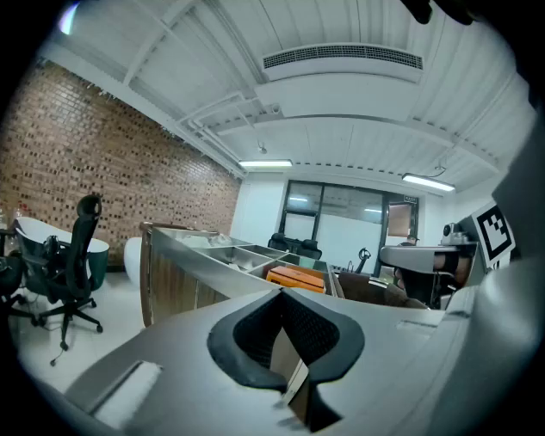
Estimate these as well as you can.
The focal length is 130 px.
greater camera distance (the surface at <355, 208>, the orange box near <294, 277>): surface at <355, 208>
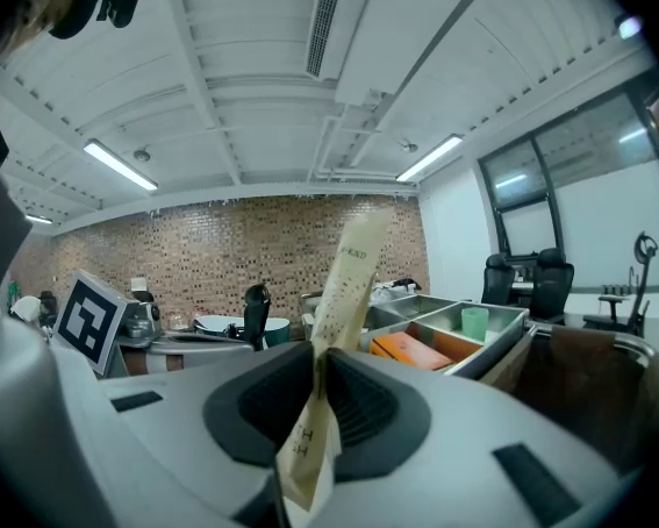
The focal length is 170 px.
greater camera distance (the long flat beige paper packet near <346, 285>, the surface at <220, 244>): surface at <220, 244>
